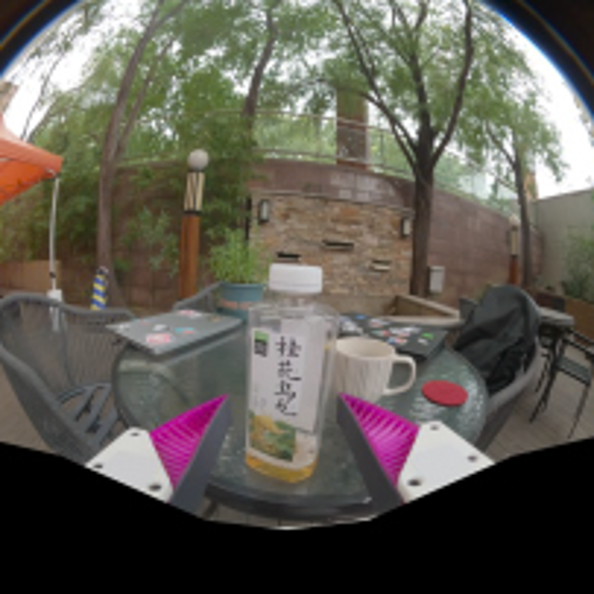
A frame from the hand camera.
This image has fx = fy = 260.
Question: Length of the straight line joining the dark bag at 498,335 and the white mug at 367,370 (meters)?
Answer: 0.567 meters

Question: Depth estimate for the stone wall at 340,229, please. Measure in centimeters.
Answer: 343.5 centimeters

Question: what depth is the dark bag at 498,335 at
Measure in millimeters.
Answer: 555 millimeters

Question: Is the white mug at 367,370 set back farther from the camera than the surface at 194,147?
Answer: no

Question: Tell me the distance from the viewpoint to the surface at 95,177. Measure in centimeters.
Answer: 207.9 centimeters

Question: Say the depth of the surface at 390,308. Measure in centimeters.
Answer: 380.6 centimeters

